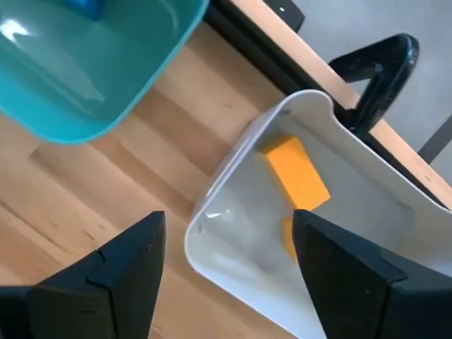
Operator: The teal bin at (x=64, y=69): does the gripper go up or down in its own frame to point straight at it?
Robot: up
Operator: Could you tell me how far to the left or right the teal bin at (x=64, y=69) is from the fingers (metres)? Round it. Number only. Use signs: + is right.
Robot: -0.12
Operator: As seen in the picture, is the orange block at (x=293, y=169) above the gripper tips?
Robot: yes
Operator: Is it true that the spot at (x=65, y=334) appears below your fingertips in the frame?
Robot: yes
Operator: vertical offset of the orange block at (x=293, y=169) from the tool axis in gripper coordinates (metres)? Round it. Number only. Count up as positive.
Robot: -0.03
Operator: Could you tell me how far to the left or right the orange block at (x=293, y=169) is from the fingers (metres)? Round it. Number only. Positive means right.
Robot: 0.06
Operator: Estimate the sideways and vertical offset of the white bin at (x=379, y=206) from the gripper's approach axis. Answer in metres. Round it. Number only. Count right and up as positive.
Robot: 0.16, -0.08
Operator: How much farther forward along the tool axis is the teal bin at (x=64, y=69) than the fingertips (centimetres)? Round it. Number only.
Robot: 17
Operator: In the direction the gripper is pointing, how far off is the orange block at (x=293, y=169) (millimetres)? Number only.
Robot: 134
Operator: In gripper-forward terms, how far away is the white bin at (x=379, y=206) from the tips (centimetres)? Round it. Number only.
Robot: 16
